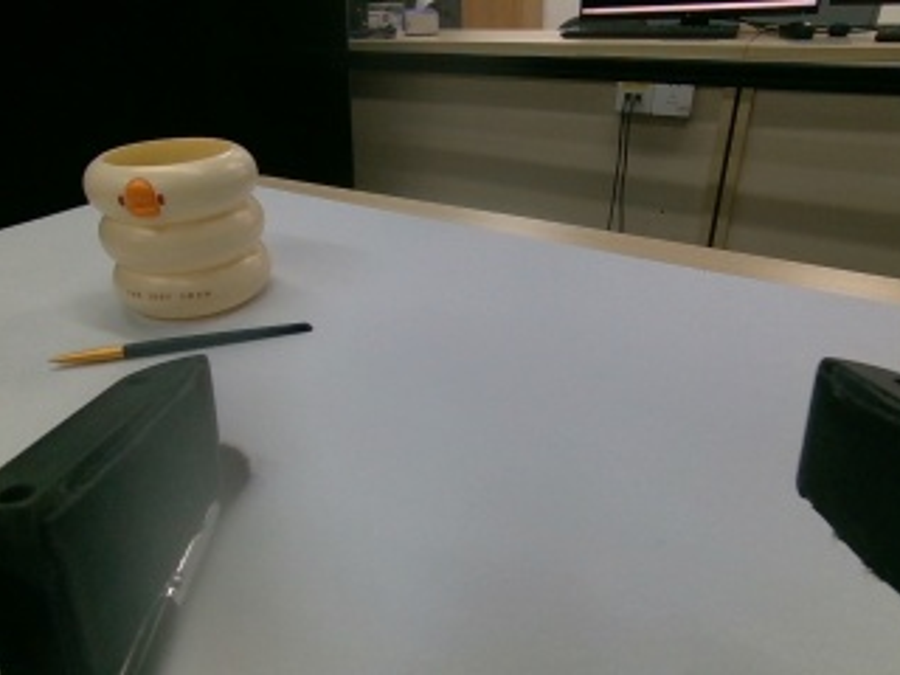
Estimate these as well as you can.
Operator: What's the minimum gripper opening that fits around the cup at (170,187)?
Robot: Approximately 9.5 cm.
Operator: the depth at the cup at (170,187)?
Robot: Approximately 35.0 cm.
